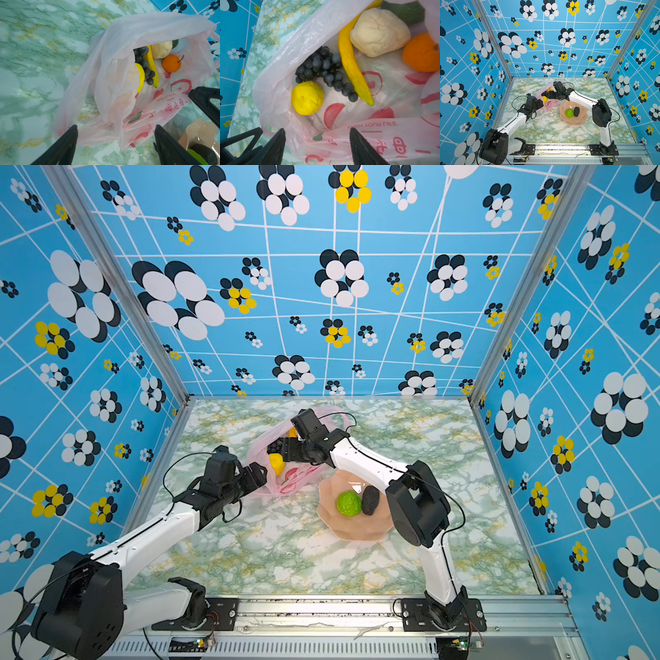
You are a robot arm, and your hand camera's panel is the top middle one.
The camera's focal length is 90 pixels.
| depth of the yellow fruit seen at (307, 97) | 0.169 m |
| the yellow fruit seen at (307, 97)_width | 0.065 m |
